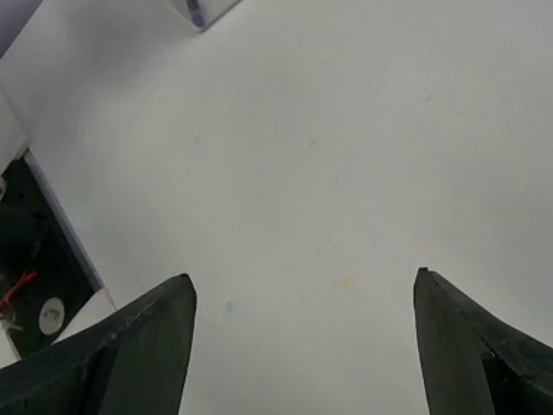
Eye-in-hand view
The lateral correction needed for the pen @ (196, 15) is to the left.
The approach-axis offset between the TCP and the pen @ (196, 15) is 0.332 metres.
